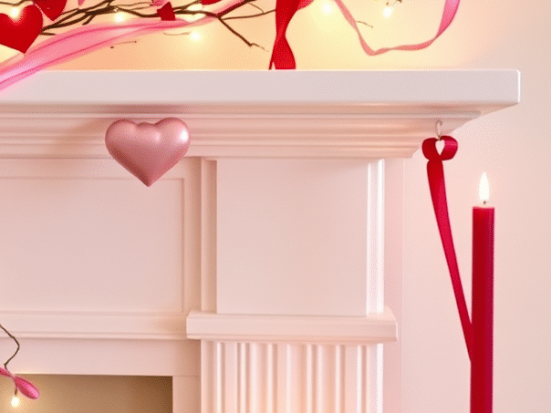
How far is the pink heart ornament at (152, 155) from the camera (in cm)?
84.6
